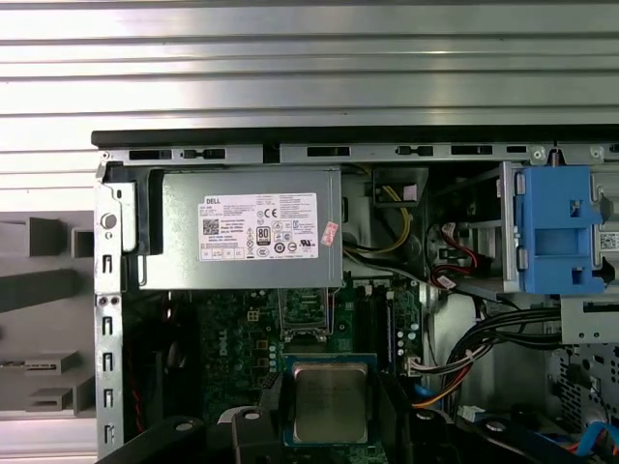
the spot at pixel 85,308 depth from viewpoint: 398mm.
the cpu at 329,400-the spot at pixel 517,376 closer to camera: The cpu at 329,400.
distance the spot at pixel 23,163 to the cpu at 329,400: 430mm.
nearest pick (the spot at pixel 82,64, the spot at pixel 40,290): The spot at pixel 40,290.
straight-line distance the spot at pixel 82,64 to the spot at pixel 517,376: 580mm.
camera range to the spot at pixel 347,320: 392mm.
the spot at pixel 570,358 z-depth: 385mm.
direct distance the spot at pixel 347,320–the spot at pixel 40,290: 295mm.
